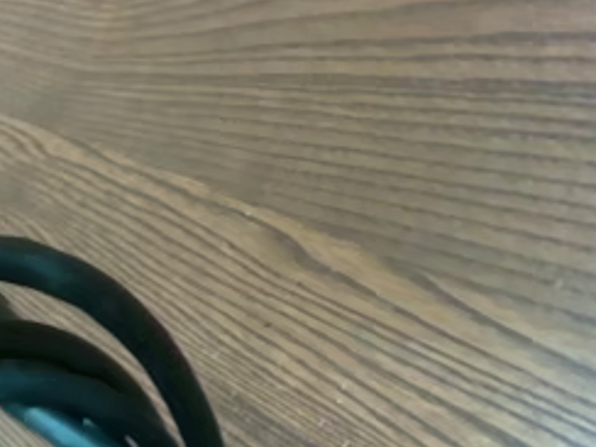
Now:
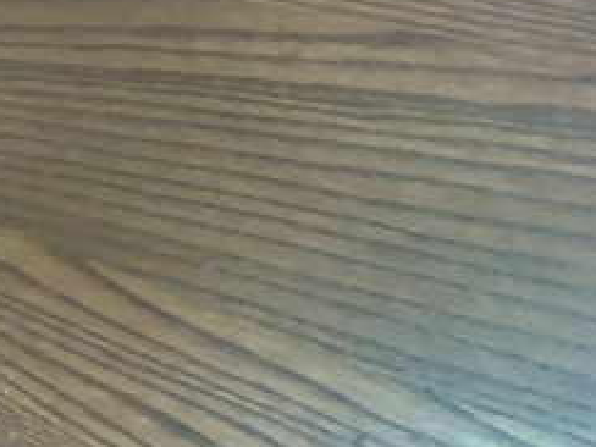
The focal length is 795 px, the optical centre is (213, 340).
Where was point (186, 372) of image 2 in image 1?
[533, 393]
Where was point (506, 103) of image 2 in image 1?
out of view
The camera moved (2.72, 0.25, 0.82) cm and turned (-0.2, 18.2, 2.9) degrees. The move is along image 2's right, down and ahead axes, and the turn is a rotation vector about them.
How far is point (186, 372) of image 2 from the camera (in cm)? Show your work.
In image 1: (533, 393)
Lens distortion: small
Without the rotation = (533, 393) rotated by (0.2, -18.2, -2.9) degrees = (267, 378)
Shift in x = 267 - 186 = 81 px
Pixels from centre = 267 - 213 = 54 px
Depth = (focal length × move right - pixels from centre × move ahead) / shift = (795 × 2.72 - 54 × 0.82) / 81 = (2162.4 - 44.28) / 81 = 2118.12 / 81 = 26.1 cm
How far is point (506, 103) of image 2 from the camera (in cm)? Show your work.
In image 1: out of view, so can't triangulate
Estimated depth ≈ 25.8 cm
